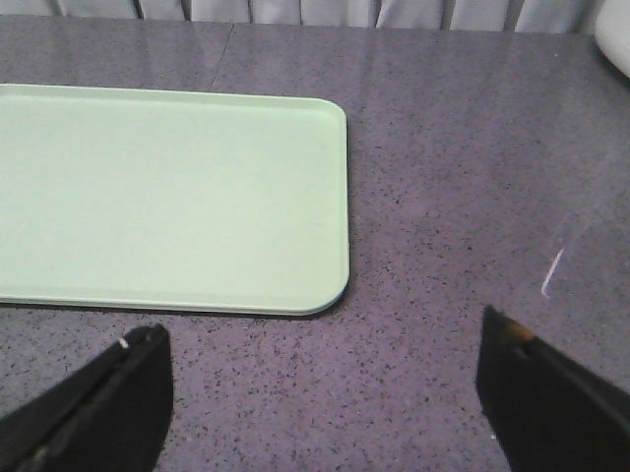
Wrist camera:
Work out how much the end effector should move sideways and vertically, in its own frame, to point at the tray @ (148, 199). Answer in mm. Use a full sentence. The gripper should go 137 mm to the left and 47 mm down.
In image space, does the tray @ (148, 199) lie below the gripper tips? No.
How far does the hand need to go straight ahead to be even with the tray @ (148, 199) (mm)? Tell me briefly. The tray @ (148, 199) is 275 mm ahead.
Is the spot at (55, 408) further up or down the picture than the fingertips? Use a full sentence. In the picture, the spot at (55, 408) appears further down.
